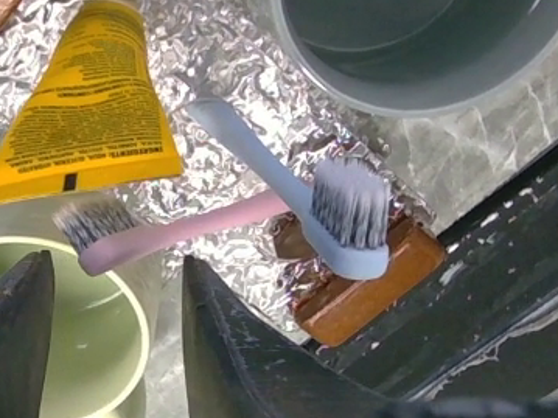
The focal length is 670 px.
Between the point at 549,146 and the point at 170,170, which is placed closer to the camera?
the point at 170,170

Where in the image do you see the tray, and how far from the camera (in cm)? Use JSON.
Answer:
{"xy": [195, 31], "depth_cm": 28.0}

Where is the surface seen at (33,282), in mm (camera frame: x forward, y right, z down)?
(118, -45, 14)

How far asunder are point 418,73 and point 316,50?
0.157 feet

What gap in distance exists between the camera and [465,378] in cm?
39.2

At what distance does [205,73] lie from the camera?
0.289 metres

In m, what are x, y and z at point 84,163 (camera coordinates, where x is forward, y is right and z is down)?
(0.136, -0.041, -0.009)

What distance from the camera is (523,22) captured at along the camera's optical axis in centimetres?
22.2

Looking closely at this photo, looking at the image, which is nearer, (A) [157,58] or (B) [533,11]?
(B) [533,11]

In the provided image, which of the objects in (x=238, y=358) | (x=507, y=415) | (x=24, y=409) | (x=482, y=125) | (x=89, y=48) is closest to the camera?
(x=507, y=415)

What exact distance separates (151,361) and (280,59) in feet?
0.584

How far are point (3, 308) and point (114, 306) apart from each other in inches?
8.84

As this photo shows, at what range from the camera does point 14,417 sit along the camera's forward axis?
0.104 m

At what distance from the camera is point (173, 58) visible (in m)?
0.284

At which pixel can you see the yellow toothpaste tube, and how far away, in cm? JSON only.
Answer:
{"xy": [86, 109], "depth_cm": 15.6}

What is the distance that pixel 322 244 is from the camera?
0.402 feet

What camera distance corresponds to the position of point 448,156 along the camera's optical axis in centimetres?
32.9

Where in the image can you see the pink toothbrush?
(187, 230)

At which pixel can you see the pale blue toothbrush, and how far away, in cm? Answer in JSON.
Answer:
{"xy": [257, 163], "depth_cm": 17.1}

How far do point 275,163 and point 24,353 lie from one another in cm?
7.8

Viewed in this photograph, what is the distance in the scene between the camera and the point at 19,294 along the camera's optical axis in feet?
0.355
